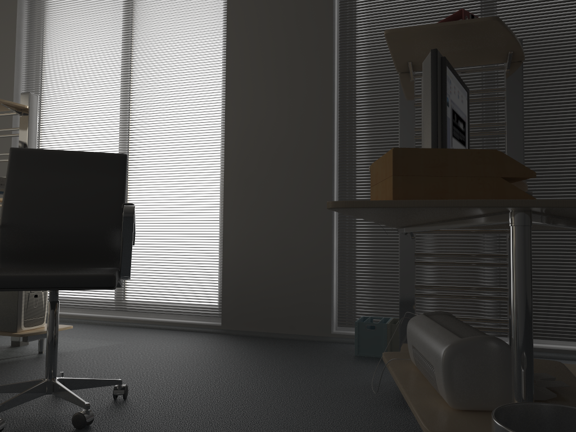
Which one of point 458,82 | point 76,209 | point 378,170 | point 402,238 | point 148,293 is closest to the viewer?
point 378,170

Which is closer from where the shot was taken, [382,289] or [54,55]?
[382,289]

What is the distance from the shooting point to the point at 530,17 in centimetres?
307

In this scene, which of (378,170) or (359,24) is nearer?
(378,170)

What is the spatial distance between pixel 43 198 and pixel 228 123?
172cm

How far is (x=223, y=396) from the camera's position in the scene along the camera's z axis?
2.09 meters

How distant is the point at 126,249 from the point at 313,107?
1935 mm

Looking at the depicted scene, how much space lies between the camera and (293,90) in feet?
11.4

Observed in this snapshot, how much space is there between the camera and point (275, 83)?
138 inches

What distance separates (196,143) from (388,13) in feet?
5.54

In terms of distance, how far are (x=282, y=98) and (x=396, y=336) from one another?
177 cm

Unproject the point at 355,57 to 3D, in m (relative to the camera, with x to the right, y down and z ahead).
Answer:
(0.46, -1.08, 3.41)

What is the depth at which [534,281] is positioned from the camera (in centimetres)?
298

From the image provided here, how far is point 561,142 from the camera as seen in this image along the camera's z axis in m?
2.98

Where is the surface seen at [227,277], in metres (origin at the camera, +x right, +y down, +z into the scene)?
(-0.43, 0.43, 3.54)

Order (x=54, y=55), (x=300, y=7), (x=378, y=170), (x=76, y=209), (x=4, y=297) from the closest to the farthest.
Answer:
(x=378, y=170)
(x=76, y=209)
(x=4, y=297)
(x=300, y=7)
(x=54, y=55)

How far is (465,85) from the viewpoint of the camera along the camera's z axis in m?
2.02

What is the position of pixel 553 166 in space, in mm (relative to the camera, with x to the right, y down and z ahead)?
(1585, -294, 2981)

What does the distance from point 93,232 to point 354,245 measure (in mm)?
1763

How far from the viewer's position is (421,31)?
1913mm

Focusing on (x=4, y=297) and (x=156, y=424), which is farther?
(x=4, y=297)

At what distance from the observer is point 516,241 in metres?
1.02

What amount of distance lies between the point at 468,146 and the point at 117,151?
289cm
